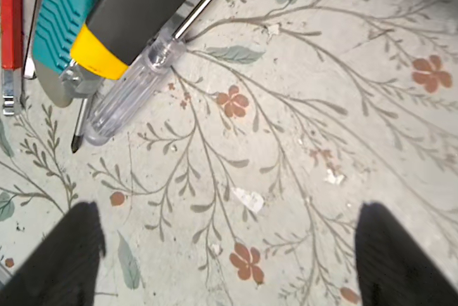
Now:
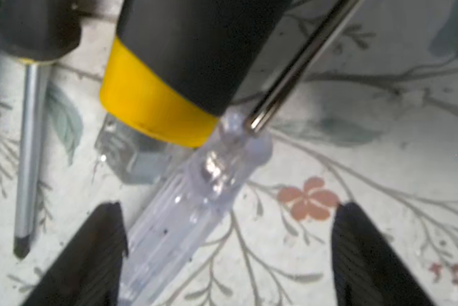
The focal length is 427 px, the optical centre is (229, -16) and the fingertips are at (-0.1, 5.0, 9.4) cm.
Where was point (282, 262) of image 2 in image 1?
[224, 150]
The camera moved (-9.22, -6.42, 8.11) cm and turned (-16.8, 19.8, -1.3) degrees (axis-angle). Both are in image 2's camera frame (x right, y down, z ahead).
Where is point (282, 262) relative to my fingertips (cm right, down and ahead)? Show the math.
Match in image 1: (224, 150)
Lens distortion: small
Without the rotation = (224, 150) rotated by (16.8, -19.8, 1.3) degrees = (72, 20)
Shift in y = 20 - 262 = -242 px
Pixels from centre = 20 - (-16) = 36 px
Depth = (focal length * move down - pixels from centre * move ahead) / shift = (427 * (-6.42) - 36 * 8.11) / (-242) = (-2741.34 - 291.96) / (-242) = -3033.3 / (-242) = 12.5 cm
Right of the camera: about 1.6 cm
Down from the camera: about 7.6 cm
From the fingertips = (right, down, depth) - fingertips = (1.6, 7.6, 12.5) - (-0.1, 5.0, 9.4) = (1.7, 2.6, 3.1) cm
Between the fingers? no
